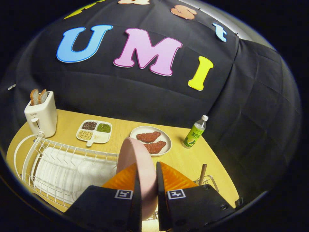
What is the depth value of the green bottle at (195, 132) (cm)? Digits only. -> 45.3
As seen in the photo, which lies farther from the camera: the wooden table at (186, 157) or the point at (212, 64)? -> point at (212, 64)
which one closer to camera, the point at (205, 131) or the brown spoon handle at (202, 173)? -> brown spoon handle at (202, 173)
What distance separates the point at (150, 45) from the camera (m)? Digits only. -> 0.442
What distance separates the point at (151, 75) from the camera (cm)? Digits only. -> 54.3
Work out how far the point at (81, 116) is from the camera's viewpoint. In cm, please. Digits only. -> 47.2
